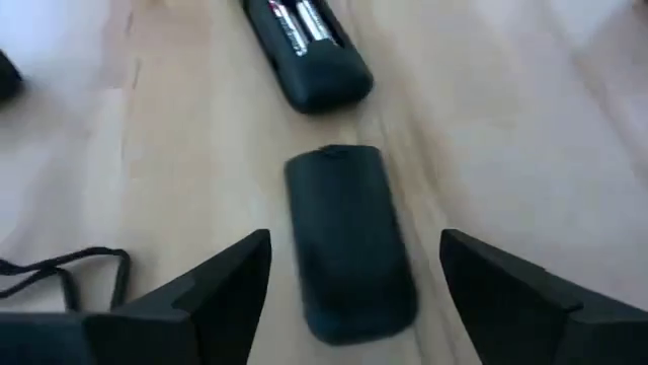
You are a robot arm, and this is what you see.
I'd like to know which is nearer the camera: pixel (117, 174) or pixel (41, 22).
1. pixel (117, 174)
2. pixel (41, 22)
1
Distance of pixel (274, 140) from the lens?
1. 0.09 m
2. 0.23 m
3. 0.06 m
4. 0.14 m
4
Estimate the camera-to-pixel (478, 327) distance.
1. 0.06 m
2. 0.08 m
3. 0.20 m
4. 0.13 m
2
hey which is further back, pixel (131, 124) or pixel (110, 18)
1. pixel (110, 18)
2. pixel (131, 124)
1
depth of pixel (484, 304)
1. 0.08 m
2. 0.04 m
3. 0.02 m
1
